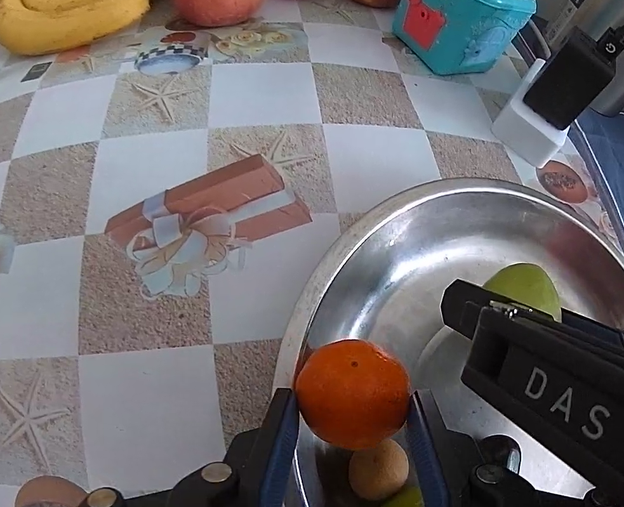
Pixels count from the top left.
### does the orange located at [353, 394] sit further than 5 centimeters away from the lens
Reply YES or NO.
YES

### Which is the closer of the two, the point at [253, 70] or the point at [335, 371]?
The closer one is the point at [335, 371].

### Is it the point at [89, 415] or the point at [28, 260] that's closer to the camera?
The point at [89, 415] is nearer.

